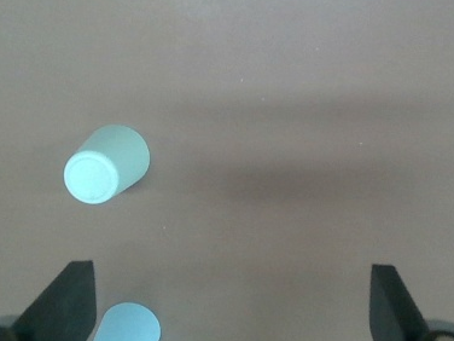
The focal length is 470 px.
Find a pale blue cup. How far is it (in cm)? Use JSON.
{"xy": [111, 162], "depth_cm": 46.7}
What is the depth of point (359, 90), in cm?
53.0
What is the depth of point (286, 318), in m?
0.582
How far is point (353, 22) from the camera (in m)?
0.517
